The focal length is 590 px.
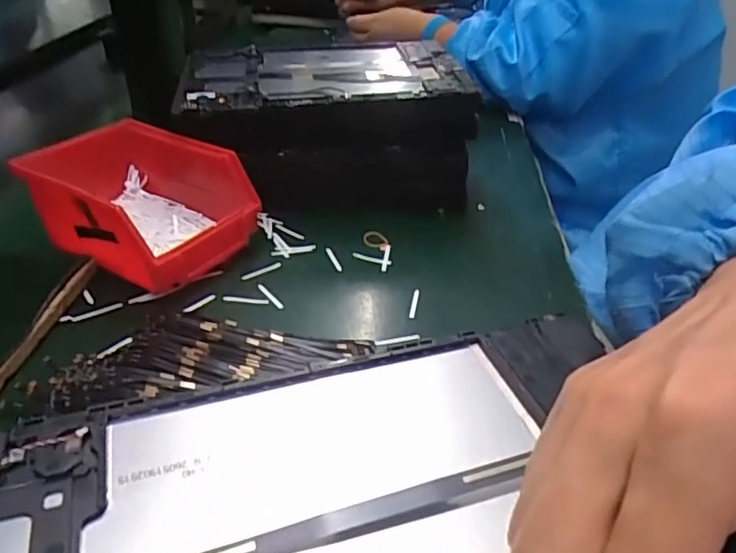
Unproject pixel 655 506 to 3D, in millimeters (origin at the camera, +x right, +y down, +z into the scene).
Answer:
(55, 44, 113)

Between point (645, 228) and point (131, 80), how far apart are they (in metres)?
0.502

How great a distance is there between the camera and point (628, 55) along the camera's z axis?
682mm

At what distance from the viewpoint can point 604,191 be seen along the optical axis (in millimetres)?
818

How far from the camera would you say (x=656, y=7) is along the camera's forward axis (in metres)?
0.662

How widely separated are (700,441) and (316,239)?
381 millimetres

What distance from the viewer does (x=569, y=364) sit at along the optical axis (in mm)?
211

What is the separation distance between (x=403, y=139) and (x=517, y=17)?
326mm

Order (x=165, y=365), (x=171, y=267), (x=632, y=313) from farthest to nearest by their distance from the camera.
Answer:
(x=171, y=267) → (x=165, y=365) → (x=632, y=313)

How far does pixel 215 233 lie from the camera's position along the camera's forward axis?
1.360ft

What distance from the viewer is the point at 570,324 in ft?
0.757

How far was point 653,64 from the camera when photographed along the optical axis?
2.284 ft

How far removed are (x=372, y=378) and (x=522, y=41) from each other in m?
0.585

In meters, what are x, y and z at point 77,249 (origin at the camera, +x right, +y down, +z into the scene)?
(-0.215, -0.020, 0.436)

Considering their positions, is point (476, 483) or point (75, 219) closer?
point (476, 483)

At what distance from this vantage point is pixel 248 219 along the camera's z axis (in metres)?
0.444

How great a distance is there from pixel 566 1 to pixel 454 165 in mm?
291

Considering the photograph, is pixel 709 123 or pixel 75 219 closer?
pixel 709 123

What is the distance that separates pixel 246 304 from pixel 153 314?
0.201ft

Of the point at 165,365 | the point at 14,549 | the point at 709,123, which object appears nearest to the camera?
the point at 14,549

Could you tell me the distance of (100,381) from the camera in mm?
332

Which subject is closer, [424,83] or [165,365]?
[165,365]

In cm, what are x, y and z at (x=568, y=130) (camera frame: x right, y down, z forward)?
(25.8, -18.8, 75.8)
